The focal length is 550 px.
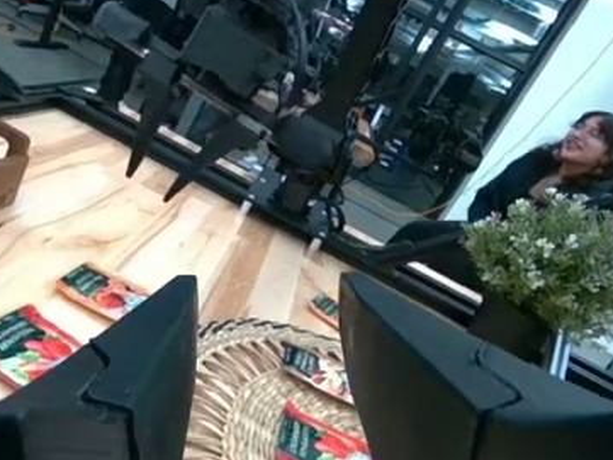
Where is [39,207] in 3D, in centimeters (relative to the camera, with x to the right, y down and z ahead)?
(-24.4, -2.0, 47.5)

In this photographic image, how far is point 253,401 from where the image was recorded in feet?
1.302

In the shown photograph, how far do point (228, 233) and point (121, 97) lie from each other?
34.4 cm

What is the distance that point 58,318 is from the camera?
36.3cm

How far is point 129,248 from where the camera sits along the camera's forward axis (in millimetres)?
501

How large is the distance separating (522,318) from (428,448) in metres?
0.671

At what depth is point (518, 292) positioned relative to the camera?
679 mm

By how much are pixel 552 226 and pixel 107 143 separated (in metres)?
0.561

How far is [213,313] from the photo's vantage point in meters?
0.479

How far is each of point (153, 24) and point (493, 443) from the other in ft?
1.197

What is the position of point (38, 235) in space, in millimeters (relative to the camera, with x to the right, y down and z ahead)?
(-226, 5, 438)

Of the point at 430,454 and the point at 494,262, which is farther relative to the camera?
the point at 494,262

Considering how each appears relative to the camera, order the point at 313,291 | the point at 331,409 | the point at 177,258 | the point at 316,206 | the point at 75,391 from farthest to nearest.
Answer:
1. the point at 316,206
2. the point at 313,291
3. the point at 177,258
4. the point at 331,409
5. the point at 75,391

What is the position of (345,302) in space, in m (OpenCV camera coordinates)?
(0.007, 0.013, 0.102)

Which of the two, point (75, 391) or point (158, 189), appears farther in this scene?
point (158, 189)

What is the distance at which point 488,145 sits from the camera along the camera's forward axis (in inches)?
135.72

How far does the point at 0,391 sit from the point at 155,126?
198 mm

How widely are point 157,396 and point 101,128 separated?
0.747m

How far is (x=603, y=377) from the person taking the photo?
2.631 ft

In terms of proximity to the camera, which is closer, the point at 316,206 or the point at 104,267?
the point at 104,267

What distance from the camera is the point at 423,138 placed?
11.281 feet

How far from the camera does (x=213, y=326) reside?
452 mm

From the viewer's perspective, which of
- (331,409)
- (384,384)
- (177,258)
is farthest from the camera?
(177,258)
